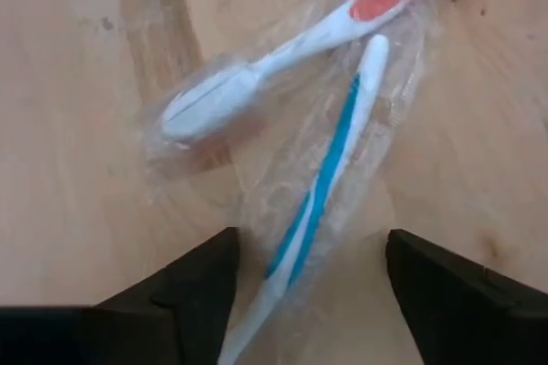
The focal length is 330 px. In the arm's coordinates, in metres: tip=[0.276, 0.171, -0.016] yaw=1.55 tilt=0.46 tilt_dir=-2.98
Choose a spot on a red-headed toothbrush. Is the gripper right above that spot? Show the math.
Red-headed toothbrush: pixel (257, 71)
Spot straight below the gripper: (310, 240)
Error right in the picture ≈ -0.013 m
Error up in the picture ≈ 0.044 m
Picture right, in the arm's axes = (cos(yaw), sin(yaw)) = (cos(1.55), sin(1.55)) = (0.021, 1.000)
Picture up, in the arm's axes = (-sin(yaw), cos(yaw)) = (-1.000, 0.021)
Move = error right · picture right + error up · picture up = -0.013 · (0.021, 1.000) + 0.044 · (-1.000, 0.021) = (-0.044, -0.012) m
Target = tip + move = (0.276, 0.171) + (-0.044, -0.012) = (0.232, 0.159) m
Distance to move = √((-0.044)² + (-0.012)²) = 0.046 m
Lined up (within 0.02 m)? 0.046 ≥ 0.02, so no
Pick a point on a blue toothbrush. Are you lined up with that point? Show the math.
Blue toothbrush: pixel (323, 183)
Spot straight below the gripper: (310, 240)
Error right in the picture ≈ 0.003 m
Error up in the picture ≈ 0.016 m
Picture right, in the arm's axes = (cos(yaw), sin(yaw)) = (cos(1.55), sin(1.55)) = (0.021, 1.000)
Picture up, in the arm's axes = (-sin(yaw), cos(yaw)) = (-1.000, 0.021)
Move = error right · picture right + error up · picture up = 0.003 · (0.021, 1.000) + 0.016 · (-1.000, 0.021) = (-0.016, 0.003) m
Target = tip + move = (0.276, 0.171) + (-0.016, 0.003) = (0.260, 0.174) m
Distance to move = √((-0.016)² + 0.003²) = 0.016 m
Lined up (within 0.02 m)? 0.016 < 0.02, so yes
